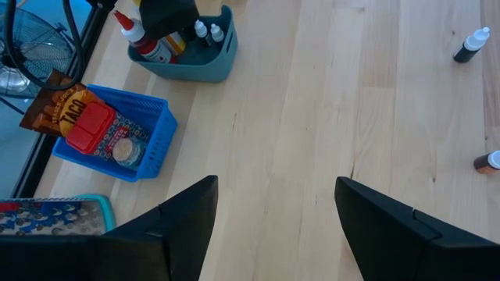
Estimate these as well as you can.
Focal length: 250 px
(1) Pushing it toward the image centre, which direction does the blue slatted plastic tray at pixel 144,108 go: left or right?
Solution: right
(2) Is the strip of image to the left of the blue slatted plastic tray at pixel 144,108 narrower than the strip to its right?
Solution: yes
